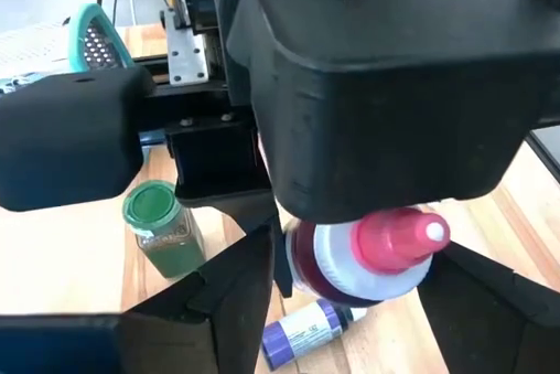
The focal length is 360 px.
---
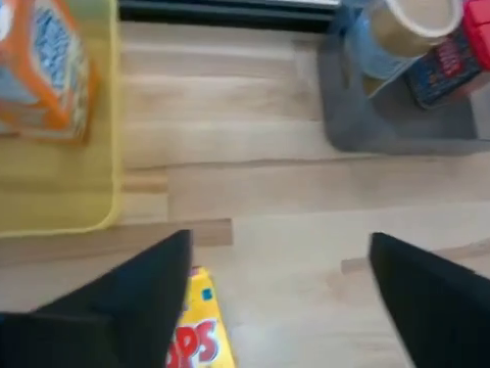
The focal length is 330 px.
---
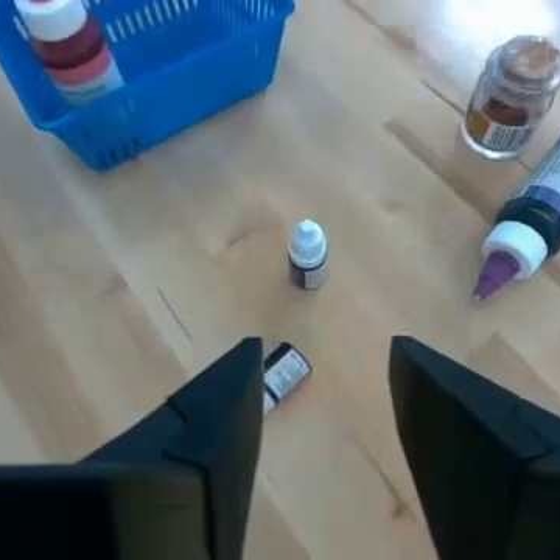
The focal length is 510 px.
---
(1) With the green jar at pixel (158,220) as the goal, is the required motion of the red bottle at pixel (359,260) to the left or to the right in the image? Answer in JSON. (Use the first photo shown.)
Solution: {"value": "left"}
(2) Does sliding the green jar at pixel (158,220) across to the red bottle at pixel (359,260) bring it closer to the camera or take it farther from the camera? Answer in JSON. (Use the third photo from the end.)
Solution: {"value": "closer"}
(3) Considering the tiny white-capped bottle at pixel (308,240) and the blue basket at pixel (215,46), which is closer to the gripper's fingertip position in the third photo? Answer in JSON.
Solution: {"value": "tiny white-capped bottle"}
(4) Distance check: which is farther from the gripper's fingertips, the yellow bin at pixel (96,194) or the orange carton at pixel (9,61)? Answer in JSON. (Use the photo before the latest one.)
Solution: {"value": "yellow bin"}
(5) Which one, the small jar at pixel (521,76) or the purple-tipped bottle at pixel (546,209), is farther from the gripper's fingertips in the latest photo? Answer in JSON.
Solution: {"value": "small jar"}
